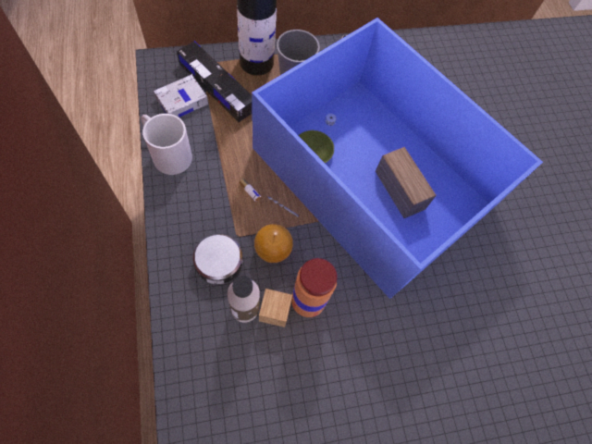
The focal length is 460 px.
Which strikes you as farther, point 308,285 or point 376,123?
point 376,123

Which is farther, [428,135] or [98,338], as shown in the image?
[98,338]

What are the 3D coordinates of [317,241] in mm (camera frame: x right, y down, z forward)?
(41, 37, 860)

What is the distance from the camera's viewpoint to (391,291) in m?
0.799

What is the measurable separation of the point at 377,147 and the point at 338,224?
231mm

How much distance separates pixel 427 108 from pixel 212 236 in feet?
1.583

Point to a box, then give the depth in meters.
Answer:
(181, 96), 0.939 meters

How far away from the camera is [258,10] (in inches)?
33.52

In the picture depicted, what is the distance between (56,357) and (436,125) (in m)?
0.884

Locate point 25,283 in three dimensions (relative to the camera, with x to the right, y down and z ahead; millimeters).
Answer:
(-486, 110, 825)

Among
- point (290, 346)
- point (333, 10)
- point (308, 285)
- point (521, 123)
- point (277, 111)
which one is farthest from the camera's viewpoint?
point (333, 10)

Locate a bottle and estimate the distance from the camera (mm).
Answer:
[243, 299], 684 mm

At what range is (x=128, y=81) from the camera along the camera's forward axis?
6.800ft

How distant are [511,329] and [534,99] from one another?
0.544 metres

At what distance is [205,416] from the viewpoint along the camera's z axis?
0.724 metres

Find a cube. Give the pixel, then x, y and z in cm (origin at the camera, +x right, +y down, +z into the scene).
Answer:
[275, 307], at (-3.4, 14.1, 75.7)

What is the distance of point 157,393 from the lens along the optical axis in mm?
732

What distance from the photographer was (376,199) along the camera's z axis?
90.2cm

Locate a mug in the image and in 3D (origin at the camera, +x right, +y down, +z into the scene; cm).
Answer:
[166, 136], at (-25.4, -16.7, 89.6)

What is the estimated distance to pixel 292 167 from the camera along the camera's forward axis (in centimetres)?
82.6

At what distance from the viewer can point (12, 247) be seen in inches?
31.27
